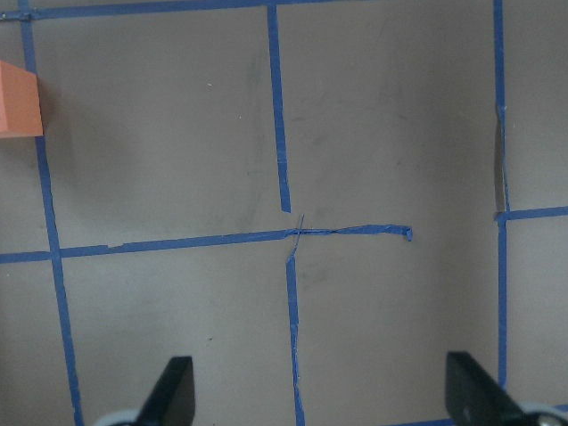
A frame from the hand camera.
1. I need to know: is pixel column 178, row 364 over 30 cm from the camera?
No
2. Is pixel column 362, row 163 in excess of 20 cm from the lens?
Yes
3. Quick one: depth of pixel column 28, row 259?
~43.5 cm
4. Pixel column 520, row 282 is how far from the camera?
~47.2 cm
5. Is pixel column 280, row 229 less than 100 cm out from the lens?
Yes
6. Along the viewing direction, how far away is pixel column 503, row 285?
~47.1 cm
